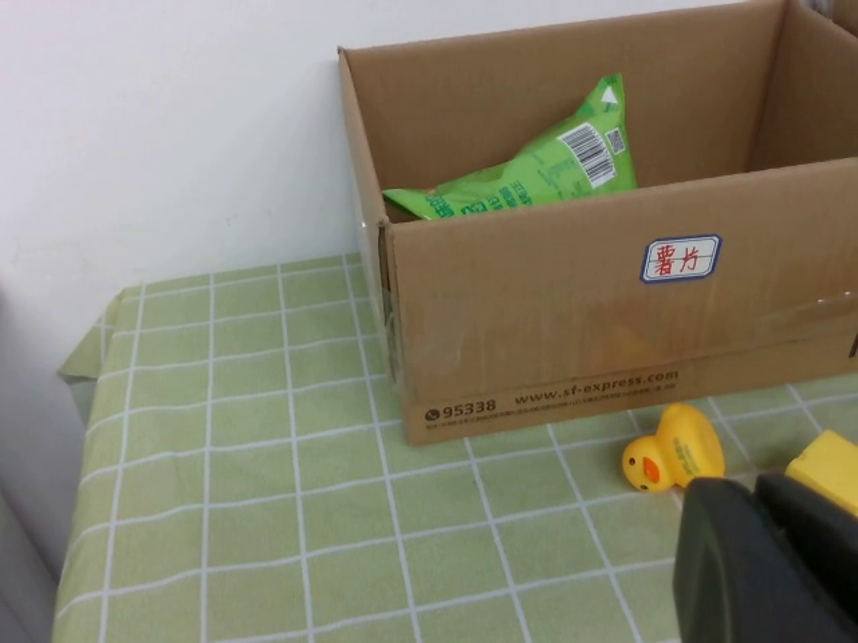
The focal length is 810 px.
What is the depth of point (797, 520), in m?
0.096
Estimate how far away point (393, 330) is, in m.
0.410
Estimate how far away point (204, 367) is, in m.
0.535
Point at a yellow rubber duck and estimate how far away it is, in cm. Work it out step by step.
Position in the image: (684, 452)
Edges: (623, 461), (716, 434)
Apparent size = √((716 − 623)² + (461 − 434)²) = 97 px
Actual size ≈ 5.0 cm
Distance = focal length × actual size / apparent size = 810 × 5.0 / 97 = 41.8 cm
